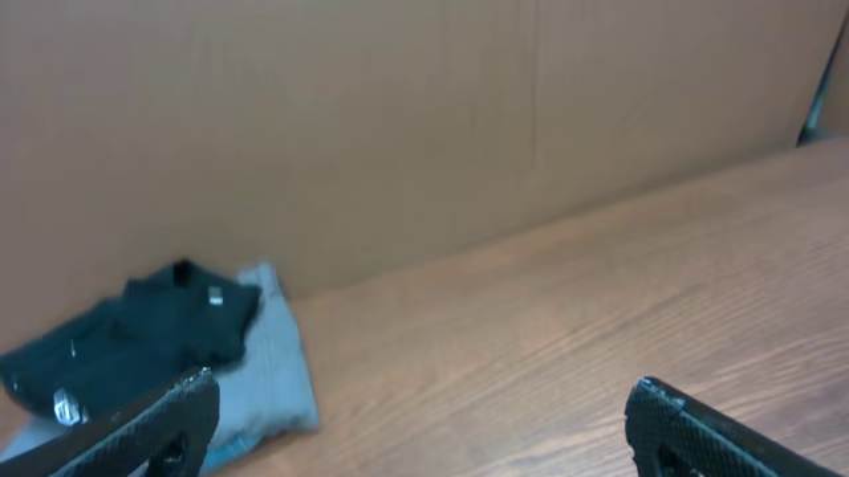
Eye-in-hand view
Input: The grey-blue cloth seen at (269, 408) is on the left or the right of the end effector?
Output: left
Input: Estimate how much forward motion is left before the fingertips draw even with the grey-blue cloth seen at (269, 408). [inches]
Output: 9.1 inches
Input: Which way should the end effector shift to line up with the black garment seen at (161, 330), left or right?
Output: left
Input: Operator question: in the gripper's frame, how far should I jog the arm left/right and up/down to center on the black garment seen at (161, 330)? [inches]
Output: left by 10.8 inches; down by 8.2 inches
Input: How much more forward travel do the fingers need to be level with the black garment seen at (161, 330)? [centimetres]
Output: 28.4 centimetres
